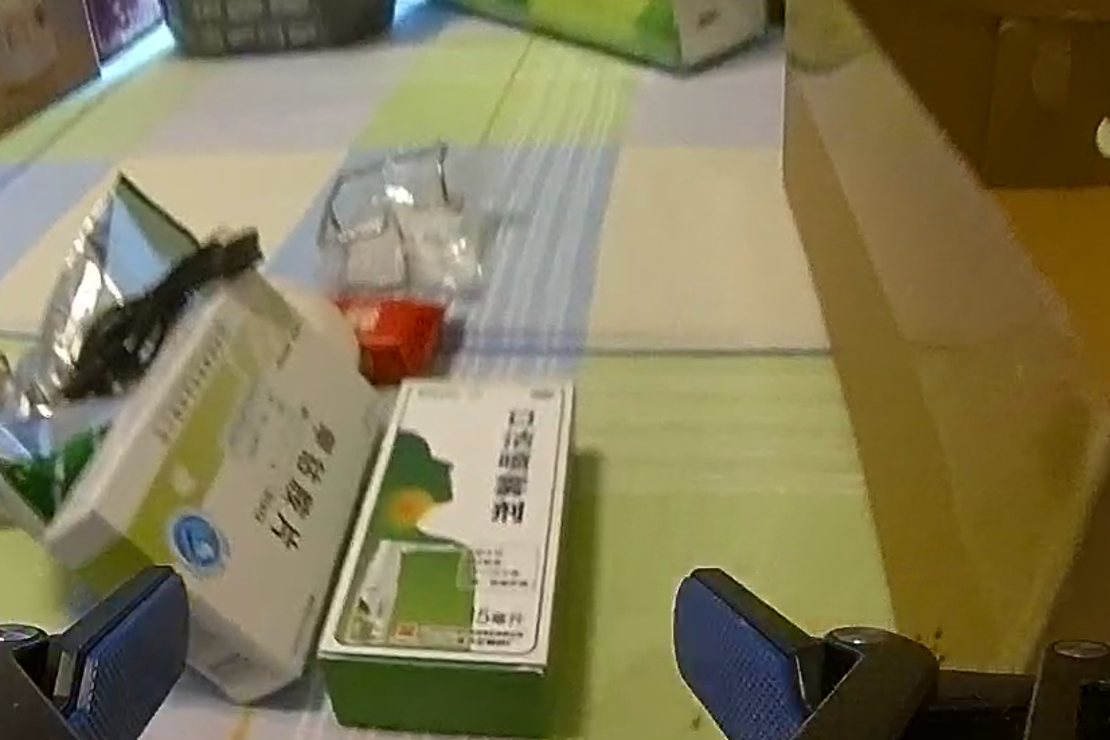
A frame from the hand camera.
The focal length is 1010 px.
* **the spray box at pixel (437, 635) width (real):** 5.5 cm.
